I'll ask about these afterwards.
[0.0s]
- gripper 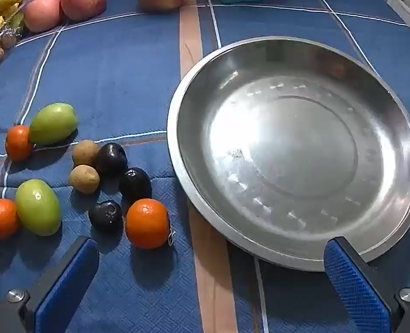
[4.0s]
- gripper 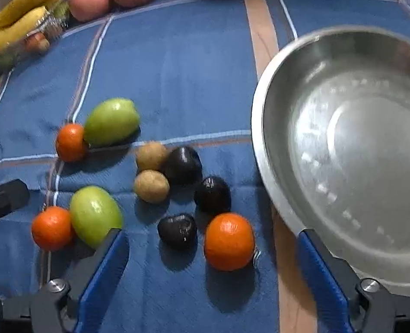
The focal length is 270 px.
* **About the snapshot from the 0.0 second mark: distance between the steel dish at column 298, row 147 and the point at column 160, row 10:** 270 mm
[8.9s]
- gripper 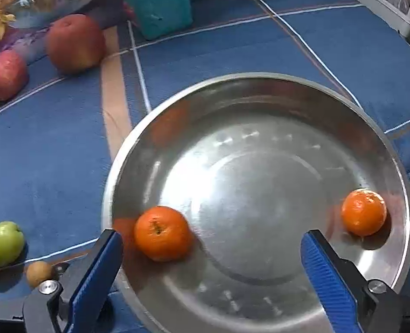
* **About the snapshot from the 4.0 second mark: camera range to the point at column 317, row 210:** 173 mm
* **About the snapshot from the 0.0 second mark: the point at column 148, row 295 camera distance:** 176 mm
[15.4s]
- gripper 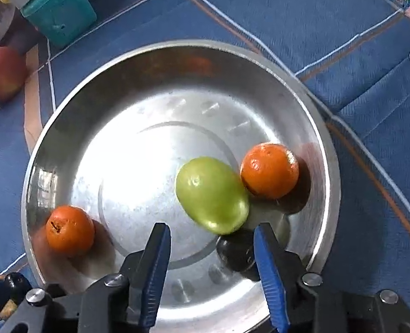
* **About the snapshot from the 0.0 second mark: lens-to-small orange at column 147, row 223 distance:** 172 mm
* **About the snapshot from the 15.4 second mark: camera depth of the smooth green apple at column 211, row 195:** 145 mm
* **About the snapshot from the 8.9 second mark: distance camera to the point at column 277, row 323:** 159 mm
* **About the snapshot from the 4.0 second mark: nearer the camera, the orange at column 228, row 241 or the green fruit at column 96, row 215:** the orange
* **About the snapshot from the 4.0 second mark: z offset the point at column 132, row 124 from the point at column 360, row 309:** 157 mm
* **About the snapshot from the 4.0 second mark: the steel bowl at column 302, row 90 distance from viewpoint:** 209 mm
